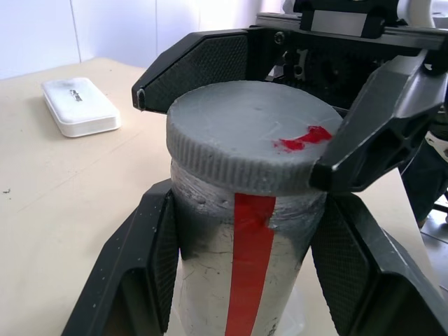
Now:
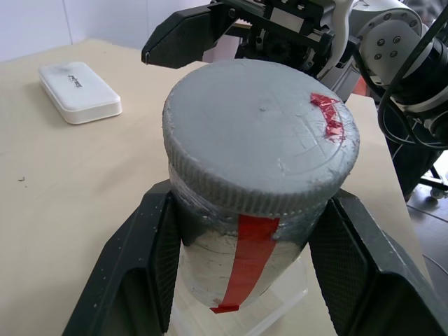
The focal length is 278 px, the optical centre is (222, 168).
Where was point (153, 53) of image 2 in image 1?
moved
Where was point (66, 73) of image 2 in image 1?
[68, 88]
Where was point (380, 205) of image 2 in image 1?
[390, 229]
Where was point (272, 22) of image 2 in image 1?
moved
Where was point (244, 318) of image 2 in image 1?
out of view
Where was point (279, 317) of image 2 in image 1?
out of view
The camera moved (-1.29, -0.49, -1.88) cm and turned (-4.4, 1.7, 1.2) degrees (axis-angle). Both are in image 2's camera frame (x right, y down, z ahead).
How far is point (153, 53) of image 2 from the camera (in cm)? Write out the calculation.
Same point in image 1: it moved, so can't triangulate
Depth ~ 13.3 cm
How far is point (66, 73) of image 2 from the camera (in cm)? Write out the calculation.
Same point in image 1: (68, 88)
Lens distortion: small
Without the rotation = (68, 88) rotated by (4.4, -1.7, -1.2) degrees = (51, 66)
Disparity in x = 51 - 66 = -15 px
Pixels from centre = 51 - 222 = -171 px
Depth = (focal length * move right - pixels from centre * move ahead) / disparity = (278 * (-1.29) - (-171) * (-1.88)) / (-15) = (-358.62 - 321.48) / (-15) = -680.1 / (-15) = 45.3 cm
